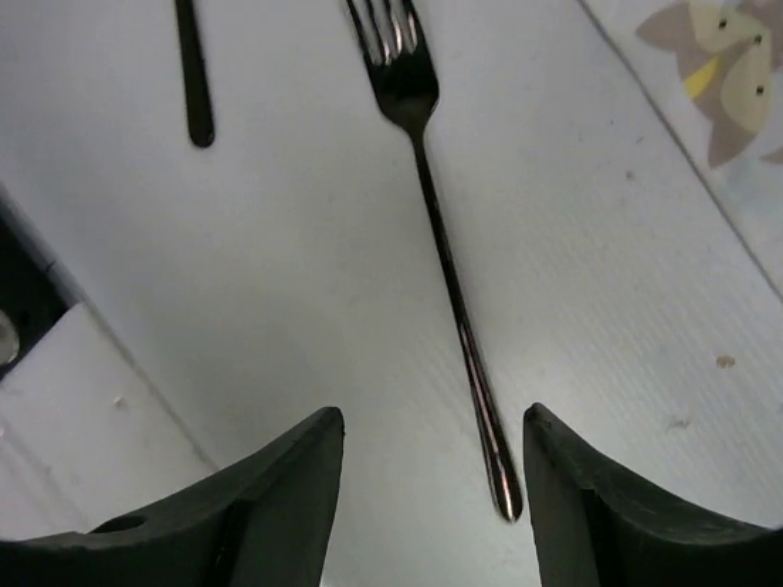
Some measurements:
**Question:** I need to line up with the floral placemat at (752, 84). How far sideways? No need to be exact. Answer in a sentence.
**Answer:** Relative to the jaws, the side-to-side position of the floral placemat at (752, 84) is 96 millimeters right.

**Question:** Should the hand be moved left or right to match up with the black fork at (393, 41)? Answer in a sentence.
**Answer:** Horizontally, the black fork at (393, 41) is offset from the gripper to the left.

**Question:** Along the tool's pointing axis, how far past the tip is the floral placemat at (752, 84)? No need to be exact. Answer in a sentence.
**Answer:** Along the tool axis, the floral placemat at (752, 84) sits beyond the tool tip by 84 millimeters.

